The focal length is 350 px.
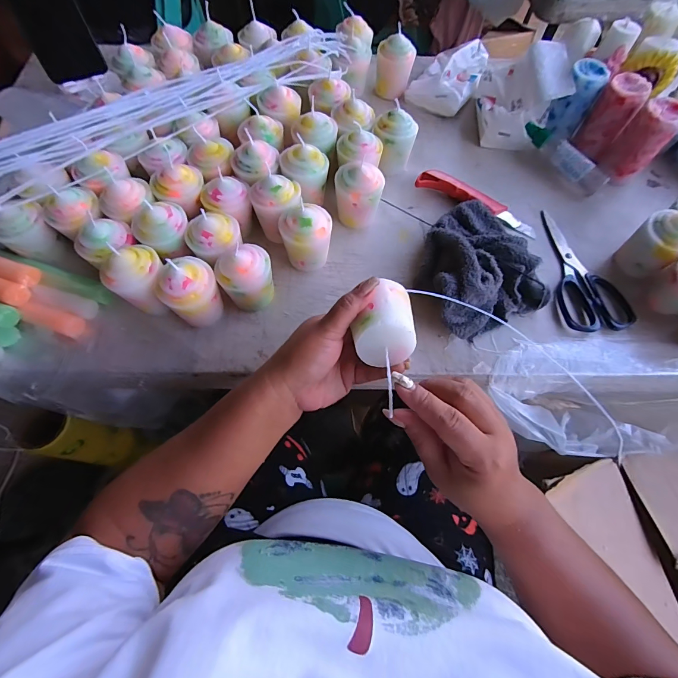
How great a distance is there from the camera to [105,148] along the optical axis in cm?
40.7

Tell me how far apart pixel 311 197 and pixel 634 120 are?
434mm

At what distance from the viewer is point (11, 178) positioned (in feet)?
1.287

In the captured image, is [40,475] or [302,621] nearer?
[302,621]

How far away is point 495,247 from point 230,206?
1.010 feet

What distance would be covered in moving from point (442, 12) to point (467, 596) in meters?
1.509

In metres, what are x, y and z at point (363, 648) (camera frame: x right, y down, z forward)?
(0.013, 0.165, 0.185)

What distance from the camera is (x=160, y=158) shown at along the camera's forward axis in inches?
16.45

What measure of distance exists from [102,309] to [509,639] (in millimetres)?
458

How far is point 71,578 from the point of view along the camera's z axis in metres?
0.225

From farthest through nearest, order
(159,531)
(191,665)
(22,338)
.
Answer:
(22,338), (159,531), (191,665)

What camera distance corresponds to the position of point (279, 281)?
1.368 ft

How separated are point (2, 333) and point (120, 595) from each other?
301mm

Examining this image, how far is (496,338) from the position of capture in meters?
0.391

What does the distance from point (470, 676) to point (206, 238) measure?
15.63 inches

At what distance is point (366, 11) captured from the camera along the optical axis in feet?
3.577

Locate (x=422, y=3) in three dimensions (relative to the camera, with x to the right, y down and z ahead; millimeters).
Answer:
(261, -1050, 1087)

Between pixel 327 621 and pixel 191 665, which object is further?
pixel 327 621

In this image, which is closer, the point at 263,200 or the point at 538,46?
the point at 263,200

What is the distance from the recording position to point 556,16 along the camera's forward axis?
0.754m

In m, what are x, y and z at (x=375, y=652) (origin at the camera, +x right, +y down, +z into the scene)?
(0.020, 0.167, 0.186)

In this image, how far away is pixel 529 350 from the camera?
0.387 meters

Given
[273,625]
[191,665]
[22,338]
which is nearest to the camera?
[191,665]
